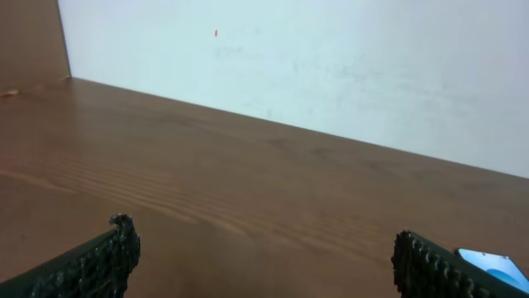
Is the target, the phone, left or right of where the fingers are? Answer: Right.
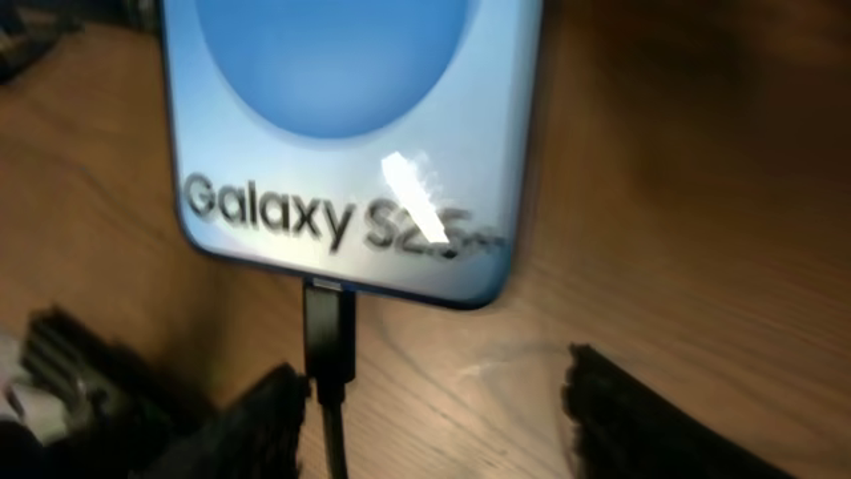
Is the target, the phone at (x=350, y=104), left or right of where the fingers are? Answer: Left.
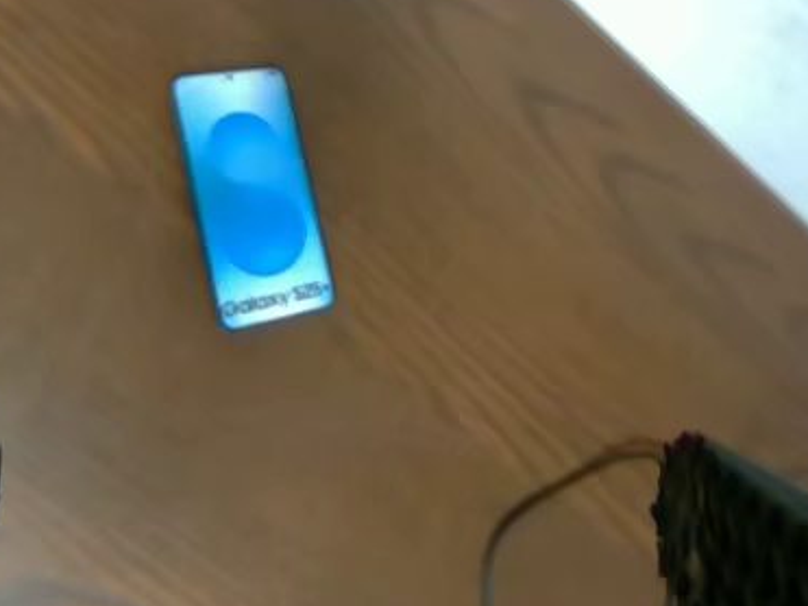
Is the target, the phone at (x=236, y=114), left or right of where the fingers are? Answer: Left.
